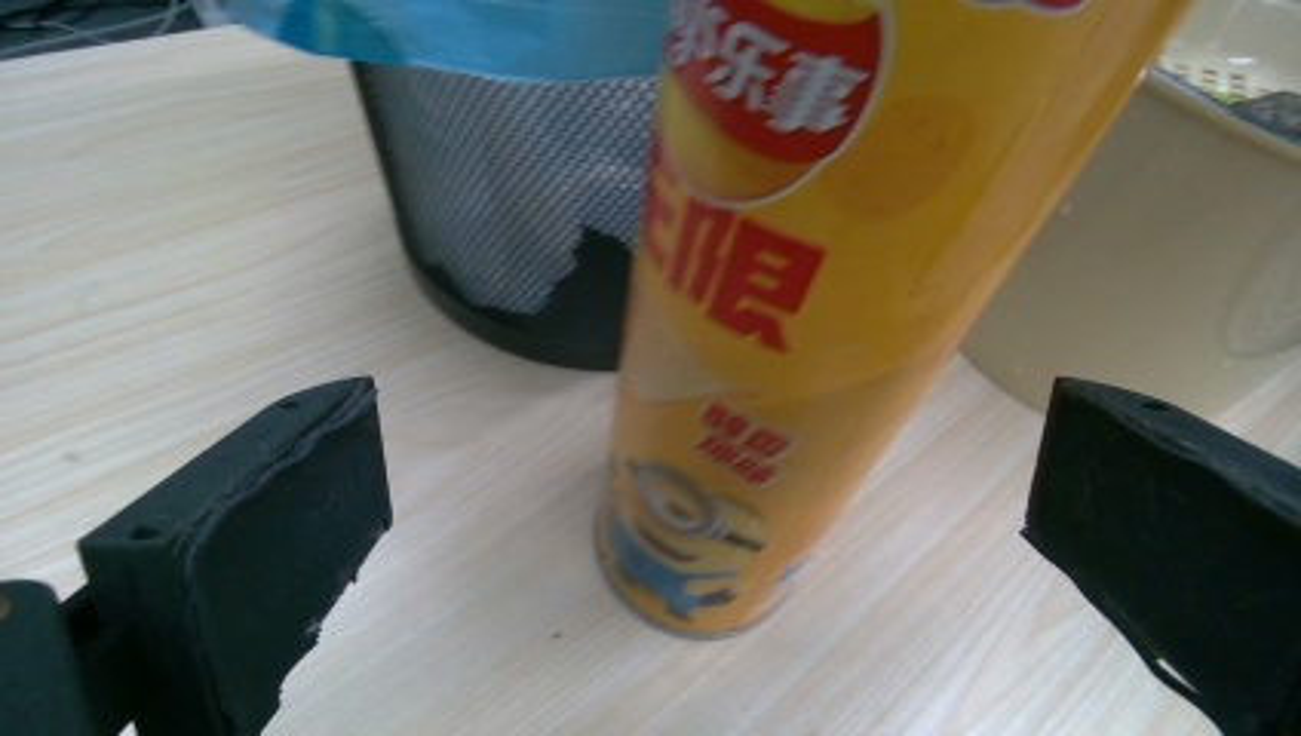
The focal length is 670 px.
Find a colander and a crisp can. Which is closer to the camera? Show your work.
Colander: pixel (1133, 277), depth ≈ 22.9 cm
Crisp can: pixel (768, 308), depth ≈ 10.9 cm
Comparison: 10.9 < 22.9
Answer: crisp can
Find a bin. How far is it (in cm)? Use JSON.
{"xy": [507, 231], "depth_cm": 22.4}
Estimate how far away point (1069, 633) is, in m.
0.226
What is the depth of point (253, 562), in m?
0.063
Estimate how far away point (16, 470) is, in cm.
22.0
